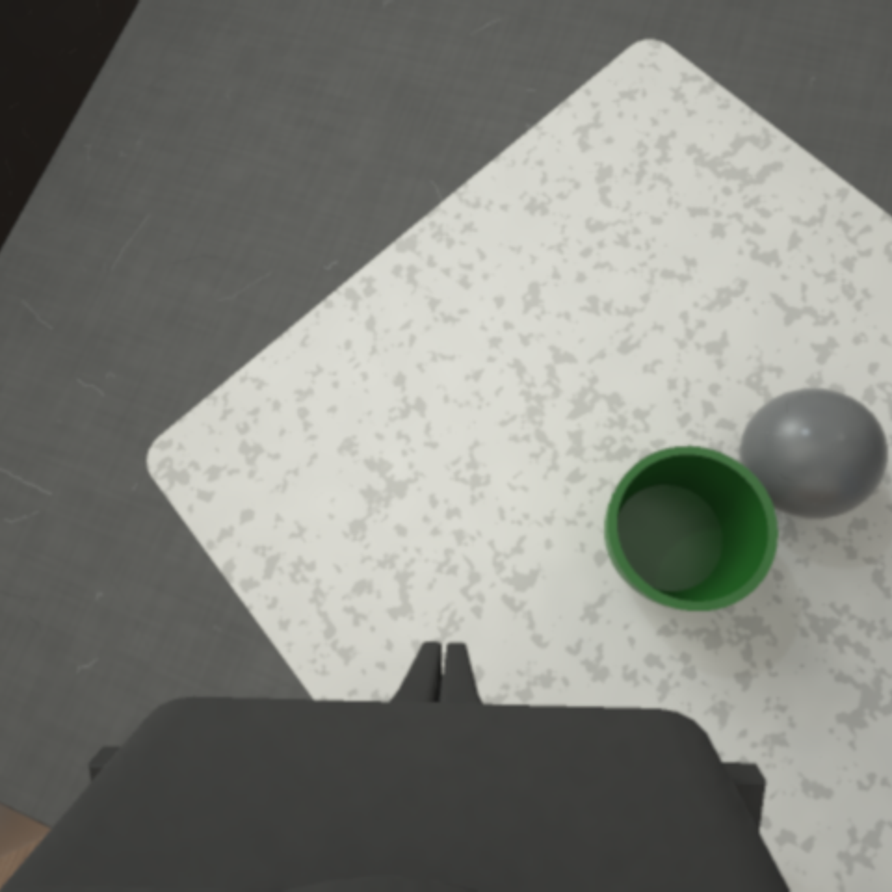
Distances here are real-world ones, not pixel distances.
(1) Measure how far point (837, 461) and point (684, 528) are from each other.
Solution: 0.059 m
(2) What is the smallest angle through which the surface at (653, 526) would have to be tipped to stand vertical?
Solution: 90°
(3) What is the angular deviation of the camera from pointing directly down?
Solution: 16°
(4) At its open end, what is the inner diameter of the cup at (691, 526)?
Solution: 0.047 m
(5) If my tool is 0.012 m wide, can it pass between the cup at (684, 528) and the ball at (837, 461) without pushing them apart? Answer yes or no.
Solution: no
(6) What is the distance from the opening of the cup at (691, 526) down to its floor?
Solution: 0.039 m
